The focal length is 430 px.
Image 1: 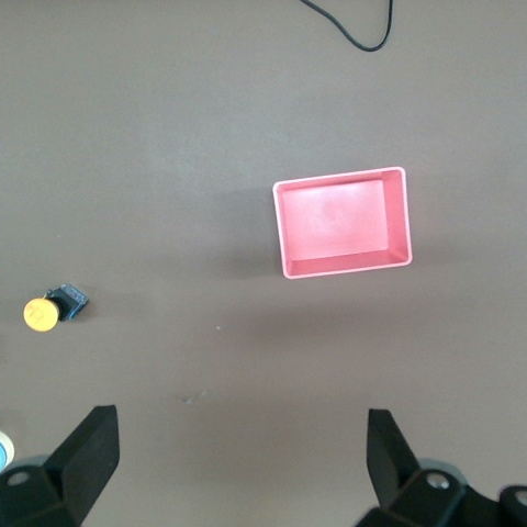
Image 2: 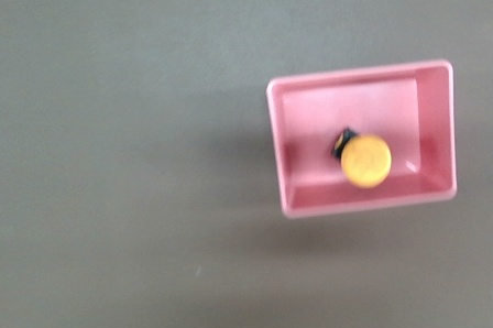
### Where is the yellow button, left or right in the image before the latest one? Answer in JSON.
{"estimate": "left"}

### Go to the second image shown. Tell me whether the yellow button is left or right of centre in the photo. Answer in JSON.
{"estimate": "right"}

